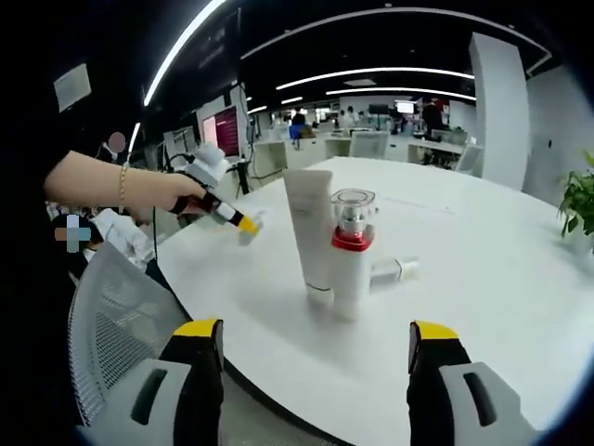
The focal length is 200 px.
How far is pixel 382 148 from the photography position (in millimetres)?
1865

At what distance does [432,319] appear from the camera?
8.52 inches

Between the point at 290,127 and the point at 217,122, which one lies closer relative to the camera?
the point at 217,122

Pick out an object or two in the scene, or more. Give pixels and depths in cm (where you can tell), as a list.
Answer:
- upright pump bottle (352, 255): 18.5 cm
- grey mesh chair (111, 325)
- tall white tube (309, 232): 22.0 cm
- small bottle (394, 269): 28.1 cm

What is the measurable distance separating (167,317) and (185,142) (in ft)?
15.808

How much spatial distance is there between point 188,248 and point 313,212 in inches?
16.34

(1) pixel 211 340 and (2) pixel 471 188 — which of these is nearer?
(1) pixel 211 340

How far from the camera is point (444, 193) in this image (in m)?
0.576

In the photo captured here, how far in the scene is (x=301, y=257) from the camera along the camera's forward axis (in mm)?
248

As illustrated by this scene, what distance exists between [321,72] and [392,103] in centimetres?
201.6

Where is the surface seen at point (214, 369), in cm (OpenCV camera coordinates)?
(-4.4, 6.4, 6.7)

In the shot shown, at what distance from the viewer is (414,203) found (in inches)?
20.91

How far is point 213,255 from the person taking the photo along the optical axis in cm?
41.4

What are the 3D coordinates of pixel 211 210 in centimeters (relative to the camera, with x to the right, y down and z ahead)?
(-18.5, -4.0, 33.7)

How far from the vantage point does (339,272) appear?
0.208m

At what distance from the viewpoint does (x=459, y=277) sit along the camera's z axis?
26.6cm

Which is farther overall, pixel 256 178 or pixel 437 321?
pixel 256 178

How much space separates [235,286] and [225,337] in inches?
4.17
